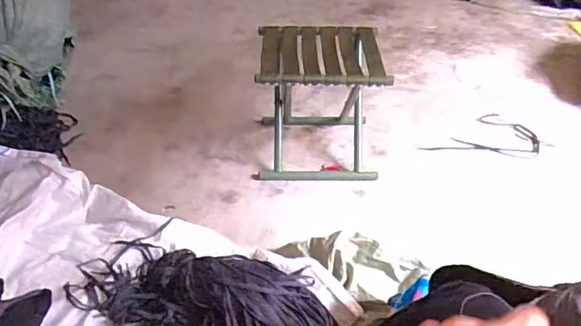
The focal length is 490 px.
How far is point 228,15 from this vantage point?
2244mm

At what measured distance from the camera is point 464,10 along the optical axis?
227.1cm

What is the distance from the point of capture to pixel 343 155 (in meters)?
1.345

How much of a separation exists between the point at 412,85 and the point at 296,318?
105.6 centimetres

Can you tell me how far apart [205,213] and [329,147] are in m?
0.413

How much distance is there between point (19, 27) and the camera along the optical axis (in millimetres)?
1134

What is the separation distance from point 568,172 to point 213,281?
1.001m

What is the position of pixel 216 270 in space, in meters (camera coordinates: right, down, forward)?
(-0.138, 0.201, 0.908)

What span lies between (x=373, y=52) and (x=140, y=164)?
713 mm

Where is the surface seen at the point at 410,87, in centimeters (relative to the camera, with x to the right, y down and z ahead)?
(40.5, -25.3, 163.8)

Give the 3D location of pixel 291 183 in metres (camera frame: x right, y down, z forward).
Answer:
(0.003, 0.053, 1.274)

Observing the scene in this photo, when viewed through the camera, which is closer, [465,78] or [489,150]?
[489,150]

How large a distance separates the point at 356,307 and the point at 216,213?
0.445 m

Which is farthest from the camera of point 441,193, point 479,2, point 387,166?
point 479,2

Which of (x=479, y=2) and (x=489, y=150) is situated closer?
(x=489, y=150)

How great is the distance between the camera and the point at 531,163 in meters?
1.341

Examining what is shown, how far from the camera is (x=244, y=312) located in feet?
2.706

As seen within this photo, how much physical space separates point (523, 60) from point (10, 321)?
1.813 metres

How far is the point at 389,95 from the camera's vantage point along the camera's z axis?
1.615 meters

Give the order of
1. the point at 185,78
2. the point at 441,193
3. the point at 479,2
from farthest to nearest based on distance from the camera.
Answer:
1. the point at 479,2
2. the point at 185,78
3. the point at 441,193

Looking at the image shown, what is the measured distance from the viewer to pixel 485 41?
201.6 centimetres

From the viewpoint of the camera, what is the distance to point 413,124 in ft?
4.915
